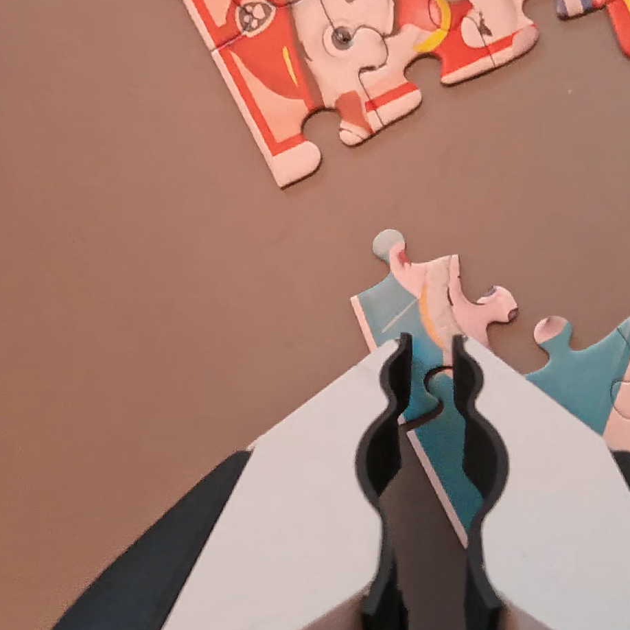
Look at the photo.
How far into the scene is the spot at <224, 40>, counting from the camera in inches? No need to be exact. Use a full sentence.
From where the picture was taken, the spot at <224, 40> is about 7 inches away.

Give an estimate of the distance between the spot at <209, 152> and the spot at <585, 565>. Answer in inches. No need to be exact. Use a full sentence.
The segment joining the spot at <209, 152> and the spot at <585, 565> has a length of 6 inches.

In this picture, how far from the camera is the spot at <209, 152> in inches? No need to be exact. Use a full sentence.
The range from the camera to the spot at <209, 152> is 7 inches.

The spot at <574, 406> is how far from the camera in inches? No need to be exact. Use a full sentence.
The camera depth at the spot at <574, 406> is 6 inches.

